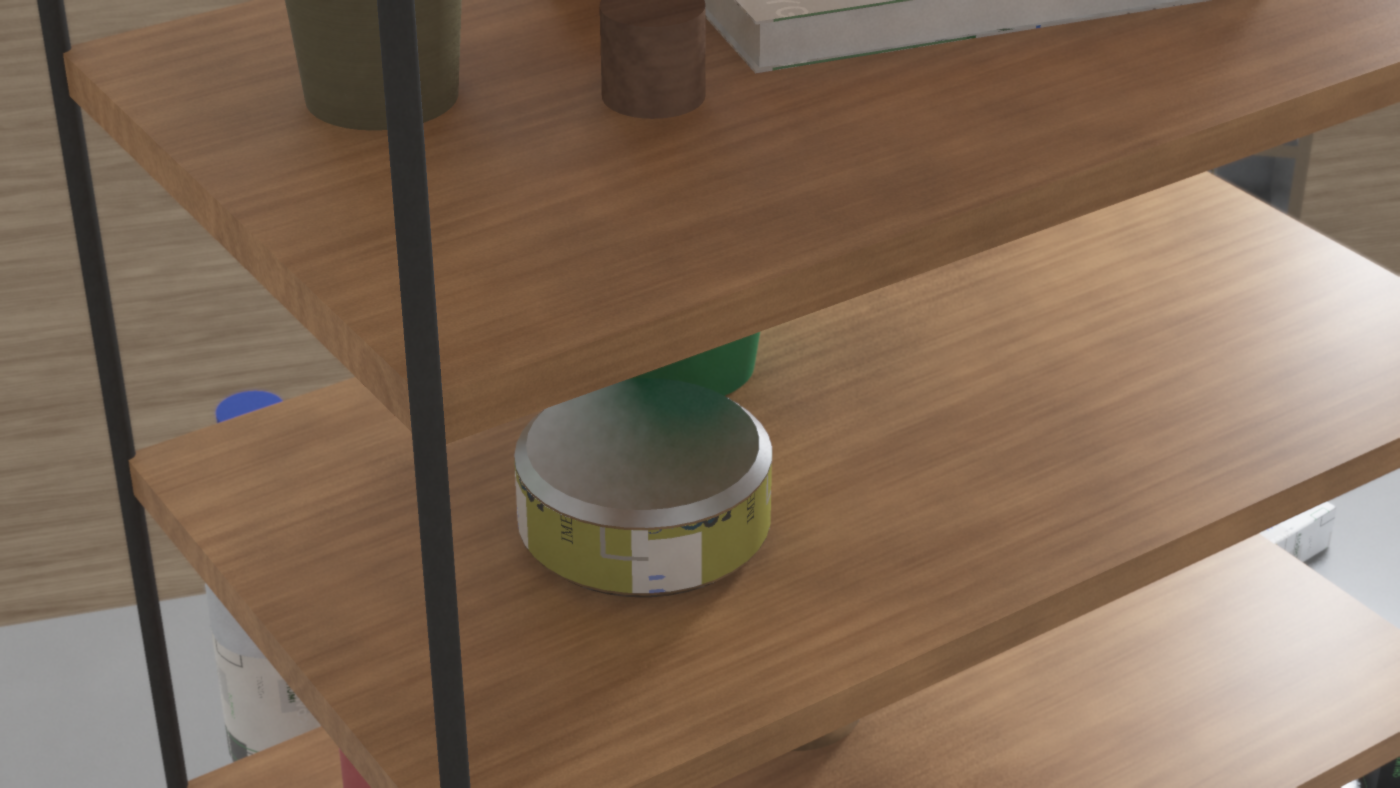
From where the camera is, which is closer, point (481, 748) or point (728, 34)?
point (481, 748)

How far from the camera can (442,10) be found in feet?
2.259

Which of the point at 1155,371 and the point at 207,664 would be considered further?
the point at 207,664

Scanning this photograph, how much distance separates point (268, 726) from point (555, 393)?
0.542 meters

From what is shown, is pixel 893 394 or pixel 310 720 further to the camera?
pixel 310 720

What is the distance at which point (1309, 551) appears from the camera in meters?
1.322

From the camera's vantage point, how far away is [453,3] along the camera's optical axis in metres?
0.693

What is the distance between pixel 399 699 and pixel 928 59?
0.846 ft

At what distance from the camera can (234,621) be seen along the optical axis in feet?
3.496

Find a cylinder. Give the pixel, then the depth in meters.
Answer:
[653, 56], 0.696 meters

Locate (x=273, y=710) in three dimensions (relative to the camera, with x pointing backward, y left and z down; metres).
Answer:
(-1.090, 0.197, 0.146)

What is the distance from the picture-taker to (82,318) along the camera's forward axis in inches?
118.25

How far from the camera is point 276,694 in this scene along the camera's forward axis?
42.72 inches

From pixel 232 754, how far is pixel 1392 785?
1.838ft

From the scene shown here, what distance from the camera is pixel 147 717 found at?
47.77 inches

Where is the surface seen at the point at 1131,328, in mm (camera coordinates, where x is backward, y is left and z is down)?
(-905, -165, -25)

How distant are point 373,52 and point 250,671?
1.536 feet

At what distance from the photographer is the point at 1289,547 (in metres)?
1.304
